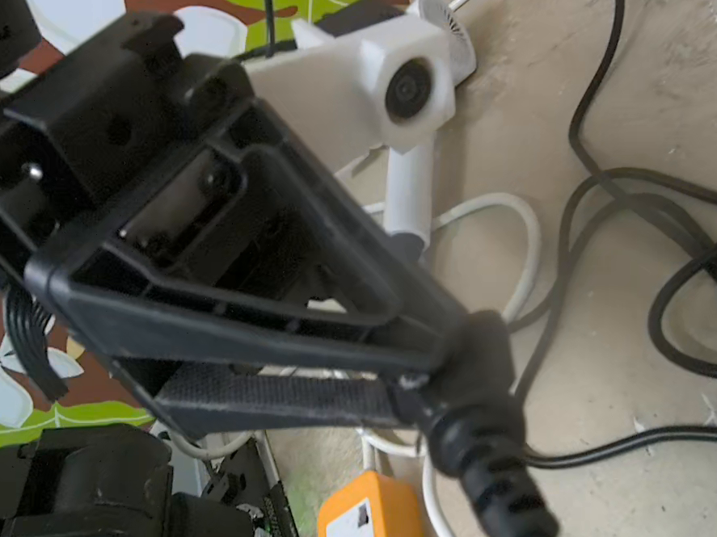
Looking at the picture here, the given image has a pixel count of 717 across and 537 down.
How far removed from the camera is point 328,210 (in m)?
0.122

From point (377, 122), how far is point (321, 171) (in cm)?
6.4

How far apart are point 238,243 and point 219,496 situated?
0.346 metres

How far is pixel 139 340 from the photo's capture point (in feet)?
0.374

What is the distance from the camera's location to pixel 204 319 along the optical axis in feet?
0.352

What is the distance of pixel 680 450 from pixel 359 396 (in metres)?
0.151

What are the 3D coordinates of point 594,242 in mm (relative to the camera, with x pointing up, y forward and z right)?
(12, 276, 121)

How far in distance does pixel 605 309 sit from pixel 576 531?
0.095 m

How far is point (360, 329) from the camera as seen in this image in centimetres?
10.5

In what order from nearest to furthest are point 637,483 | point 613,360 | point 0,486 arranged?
point 637,483 → point 613,360 → point 0,486

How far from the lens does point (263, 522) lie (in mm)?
372

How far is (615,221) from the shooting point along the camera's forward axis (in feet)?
0.891

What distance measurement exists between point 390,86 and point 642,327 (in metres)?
0.151

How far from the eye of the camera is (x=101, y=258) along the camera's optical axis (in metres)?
0.113

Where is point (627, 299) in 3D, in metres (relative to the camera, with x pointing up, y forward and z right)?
(-0.014, 0.248, 0.125)

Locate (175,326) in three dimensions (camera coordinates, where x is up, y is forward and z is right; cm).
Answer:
(-1.1, 10.8, -3.6)

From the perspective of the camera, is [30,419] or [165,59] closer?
[165,59]

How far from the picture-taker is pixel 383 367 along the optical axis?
0.102 meters

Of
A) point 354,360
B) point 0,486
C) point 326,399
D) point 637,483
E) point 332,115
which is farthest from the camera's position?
point 0,486

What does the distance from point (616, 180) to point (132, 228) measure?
0.250 m

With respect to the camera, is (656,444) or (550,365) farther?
(550,365)

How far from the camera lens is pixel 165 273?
0.114 m

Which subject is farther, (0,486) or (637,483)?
(0,486)
